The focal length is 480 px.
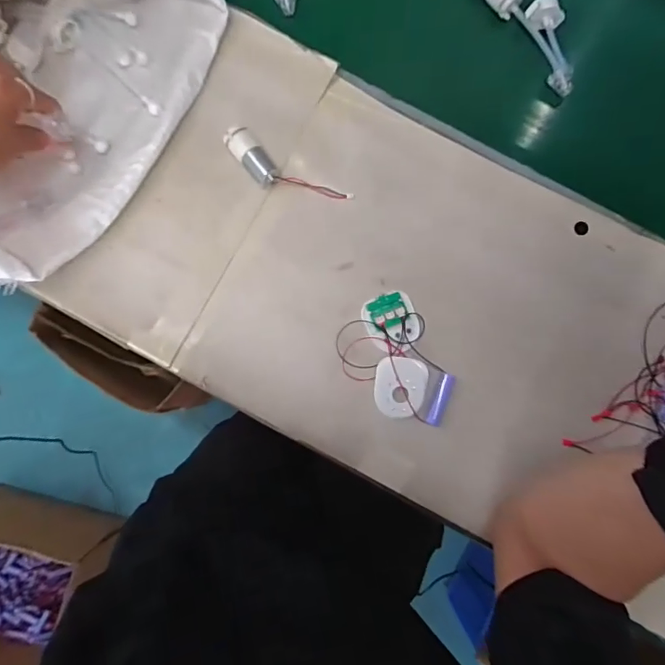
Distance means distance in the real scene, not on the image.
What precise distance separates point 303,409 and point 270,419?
3.2cm

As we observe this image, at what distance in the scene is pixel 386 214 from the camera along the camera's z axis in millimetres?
474

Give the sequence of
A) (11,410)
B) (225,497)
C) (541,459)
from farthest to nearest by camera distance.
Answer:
(11,410)
(225,497)
(541,459)

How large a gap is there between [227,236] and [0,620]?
117.2 cm

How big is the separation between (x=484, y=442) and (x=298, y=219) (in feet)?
0.921

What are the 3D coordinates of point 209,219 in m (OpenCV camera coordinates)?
(-0.124, -0.114, 0.480)

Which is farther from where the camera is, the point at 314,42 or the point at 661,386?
the point at 314,42

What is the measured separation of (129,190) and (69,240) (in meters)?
0.072

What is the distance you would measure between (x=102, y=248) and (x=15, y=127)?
0.129m

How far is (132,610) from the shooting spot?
327 millimetres

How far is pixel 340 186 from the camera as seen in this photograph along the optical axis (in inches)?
18.78

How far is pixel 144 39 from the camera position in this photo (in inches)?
19.14

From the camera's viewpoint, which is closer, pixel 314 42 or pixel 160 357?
pixel 160 357

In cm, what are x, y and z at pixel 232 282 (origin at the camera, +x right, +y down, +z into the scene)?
(-9.8, -4.9, 46.6)

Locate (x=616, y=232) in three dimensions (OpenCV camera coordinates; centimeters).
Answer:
(27.8, -9.8, 46.5)

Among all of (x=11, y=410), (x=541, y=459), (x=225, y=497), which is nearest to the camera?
(x=541, y=459)

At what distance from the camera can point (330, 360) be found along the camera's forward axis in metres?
0.452

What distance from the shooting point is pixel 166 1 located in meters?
0.486

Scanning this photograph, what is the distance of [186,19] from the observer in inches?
19.18

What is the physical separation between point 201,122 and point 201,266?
0.146 m

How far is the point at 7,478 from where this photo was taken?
127.2cm

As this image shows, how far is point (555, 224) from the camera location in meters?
0.473

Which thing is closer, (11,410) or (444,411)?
(444,411)
